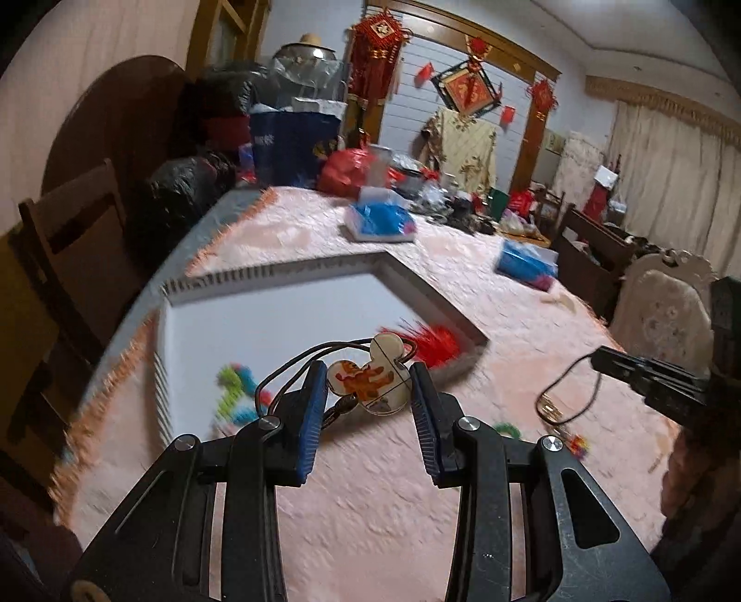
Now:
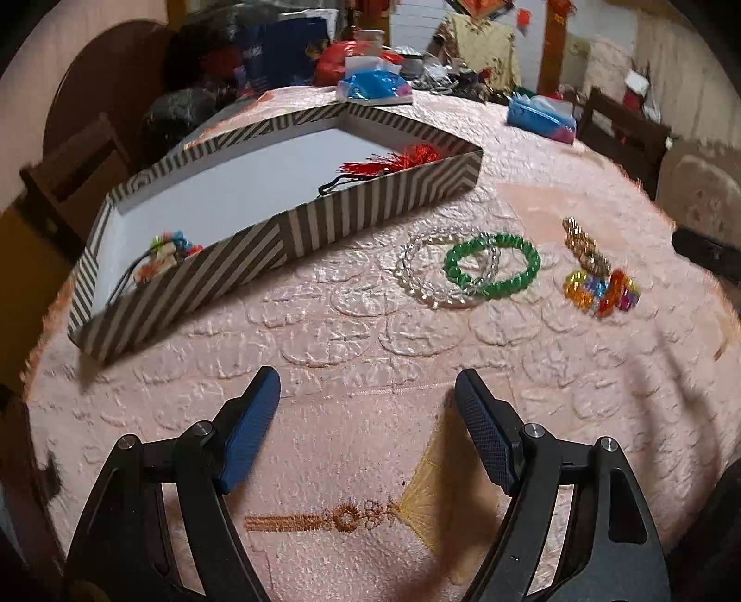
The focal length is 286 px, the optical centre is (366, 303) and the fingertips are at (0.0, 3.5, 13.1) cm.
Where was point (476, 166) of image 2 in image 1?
[481, 353]
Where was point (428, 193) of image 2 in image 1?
[443, 377]
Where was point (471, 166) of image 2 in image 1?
[478, 355]
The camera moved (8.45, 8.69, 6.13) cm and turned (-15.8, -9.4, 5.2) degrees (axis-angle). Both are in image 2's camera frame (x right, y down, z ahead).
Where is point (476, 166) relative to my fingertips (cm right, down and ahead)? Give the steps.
In image 1: (481, 353)
Lens distortion: too large to triangulate
Estimated depth ≈ 21.0 cm
Right of the camera ≈ 9.4 cm
Down from the camera ≈ -11.6 cm
From the fingertips = (right, down, depth) − fingertips = (9.4, -11.6, 21.0) − (0.0, 3.5, 13.1) = (9.4, -15.1, 7.9) cm
Would closing now pinch that exact spot? no
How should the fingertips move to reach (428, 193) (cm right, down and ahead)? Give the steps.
In image 1: (443, 377)
Lens distortion: too large to triangulate
Estimated depth ≈ 19.8 cm
Right of the camera ≈ 4.6 cm
Down from the camera ≈ -8.2 cm
From the fingertips = (right, down, depth) − fingertips = (4.6, -8.2, 19.8) − (0.0, 3.5, 13.1) = (4.6, -11.7, 6.7) cm
Would closing now pinch that exact spot? no
